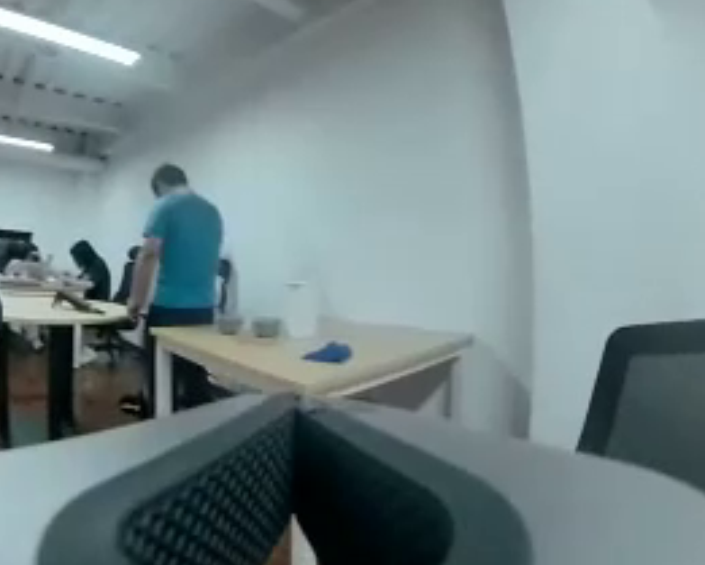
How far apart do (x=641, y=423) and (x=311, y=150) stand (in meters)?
2.251

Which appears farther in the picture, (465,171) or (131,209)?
(131,209)

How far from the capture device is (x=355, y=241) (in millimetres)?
2218

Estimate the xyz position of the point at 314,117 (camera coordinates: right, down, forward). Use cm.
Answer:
(-22.1, -101.0, 236.2)

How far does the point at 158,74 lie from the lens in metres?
3.150

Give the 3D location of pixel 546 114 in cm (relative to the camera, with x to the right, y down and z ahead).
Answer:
(71.4, -56.7, 133.0)

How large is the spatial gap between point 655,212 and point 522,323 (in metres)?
0.684

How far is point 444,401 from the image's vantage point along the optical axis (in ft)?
6.268

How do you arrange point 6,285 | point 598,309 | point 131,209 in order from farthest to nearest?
point 131,209, point 6,285, point 598,309

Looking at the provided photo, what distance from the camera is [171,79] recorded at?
326.5cm

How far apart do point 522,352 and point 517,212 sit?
1.896ft

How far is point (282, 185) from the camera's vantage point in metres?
2.565

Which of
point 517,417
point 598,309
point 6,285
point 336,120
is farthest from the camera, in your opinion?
point 6,285

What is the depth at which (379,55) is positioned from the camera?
202.6cm

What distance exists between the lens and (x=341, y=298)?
2.298m

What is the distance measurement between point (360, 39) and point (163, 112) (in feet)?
8.605

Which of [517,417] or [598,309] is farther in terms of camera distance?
[517,417]

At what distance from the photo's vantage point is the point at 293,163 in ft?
8.190

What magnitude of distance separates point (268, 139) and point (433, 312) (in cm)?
162.2

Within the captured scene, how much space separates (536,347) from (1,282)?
4023 millimetres

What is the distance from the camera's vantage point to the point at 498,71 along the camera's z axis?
5.377ft

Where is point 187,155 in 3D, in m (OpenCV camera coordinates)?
(-1.489, -1.118, 3.359)

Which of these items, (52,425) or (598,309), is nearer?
(598,309)
